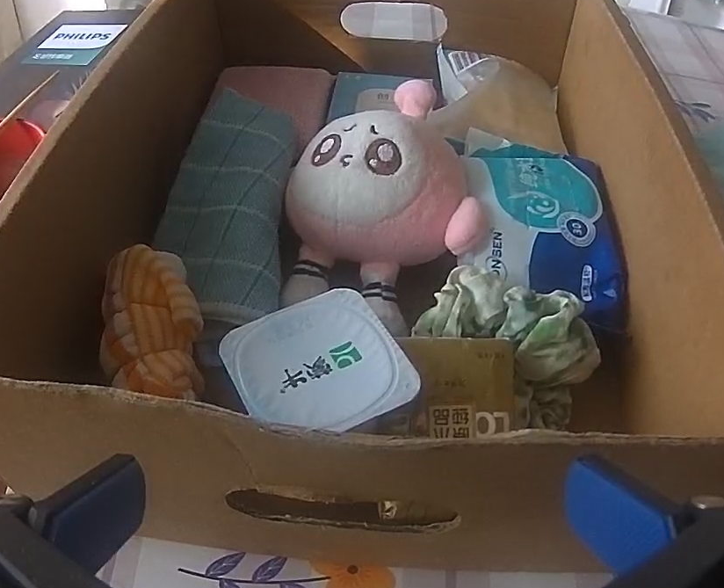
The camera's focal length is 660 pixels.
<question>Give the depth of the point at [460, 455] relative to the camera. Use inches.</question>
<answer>6.9 inches</answer>
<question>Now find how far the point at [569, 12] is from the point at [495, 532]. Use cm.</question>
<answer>37.8 centimetres</answer>
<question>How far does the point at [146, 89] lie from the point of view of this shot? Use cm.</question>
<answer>34.4 centimetres</answer>
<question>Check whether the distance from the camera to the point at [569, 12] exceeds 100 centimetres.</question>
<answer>no</answer>
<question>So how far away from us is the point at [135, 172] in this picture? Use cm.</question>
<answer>33.5 centimetres</answer>
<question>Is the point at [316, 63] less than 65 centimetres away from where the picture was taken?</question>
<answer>yes</answer>
